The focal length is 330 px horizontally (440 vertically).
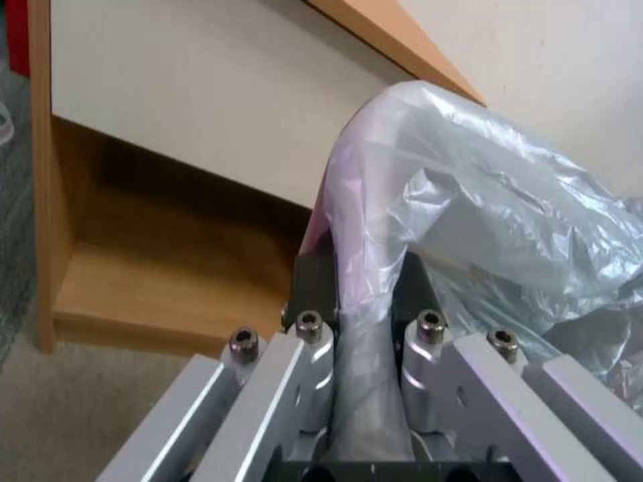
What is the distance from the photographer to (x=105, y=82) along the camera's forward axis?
0.27 meters

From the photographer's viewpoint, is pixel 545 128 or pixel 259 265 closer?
pixel 259 265

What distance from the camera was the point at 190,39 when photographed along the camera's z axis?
0.850 feet

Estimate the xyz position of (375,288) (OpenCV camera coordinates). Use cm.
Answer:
(1.8, 1.2, 10.8)

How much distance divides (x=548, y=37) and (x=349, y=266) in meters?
0.83

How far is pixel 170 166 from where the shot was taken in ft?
2.09

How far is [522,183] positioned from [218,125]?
0.26 meters

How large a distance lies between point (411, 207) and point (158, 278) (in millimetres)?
467

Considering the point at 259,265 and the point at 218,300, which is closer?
the point at 218,300

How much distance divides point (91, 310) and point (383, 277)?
0.45 meters

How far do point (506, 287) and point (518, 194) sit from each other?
0.03 metres

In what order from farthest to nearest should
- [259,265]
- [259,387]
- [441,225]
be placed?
[259,265], [441,225], [259,387]

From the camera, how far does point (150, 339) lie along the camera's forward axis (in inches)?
18.89

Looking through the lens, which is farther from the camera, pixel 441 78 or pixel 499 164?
pixel 441 78

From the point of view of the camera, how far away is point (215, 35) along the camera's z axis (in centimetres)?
25.9

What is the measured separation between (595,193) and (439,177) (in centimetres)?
8.5

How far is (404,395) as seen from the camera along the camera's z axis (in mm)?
97

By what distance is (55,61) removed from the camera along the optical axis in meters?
0.25

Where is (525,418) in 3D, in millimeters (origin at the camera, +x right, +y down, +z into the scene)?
(40, 26, 63)

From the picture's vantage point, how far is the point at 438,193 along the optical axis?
0.13 metres

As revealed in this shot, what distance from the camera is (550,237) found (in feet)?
0.49

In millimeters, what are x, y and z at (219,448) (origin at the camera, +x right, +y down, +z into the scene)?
(-19, 29, 61)

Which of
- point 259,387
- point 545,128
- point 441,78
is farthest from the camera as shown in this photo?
point 545,128
